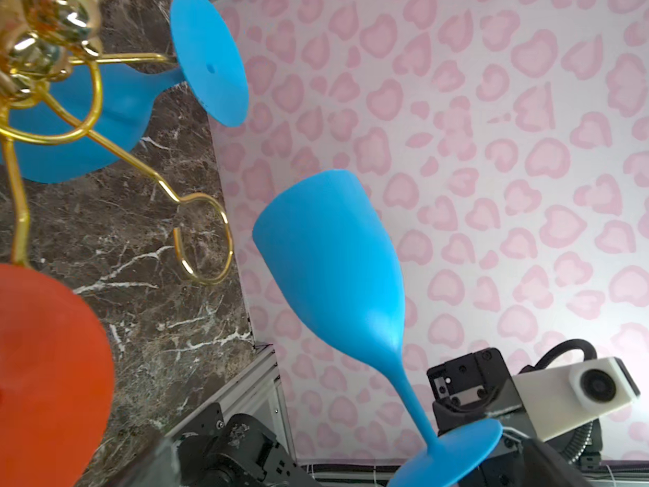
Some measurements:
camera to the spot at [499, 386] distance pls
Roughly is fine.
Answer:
about 10 in
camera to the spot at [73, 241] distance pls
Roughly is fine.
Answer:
about 18 in
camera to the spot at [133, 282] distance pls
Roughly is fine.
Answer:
about 20 in
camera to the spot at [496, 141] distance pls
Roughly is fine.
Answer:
about 25 in
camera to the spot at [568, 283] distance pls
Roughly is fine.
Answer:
about 25 in
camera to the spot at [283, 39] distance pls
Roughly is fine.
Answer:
about 29 in
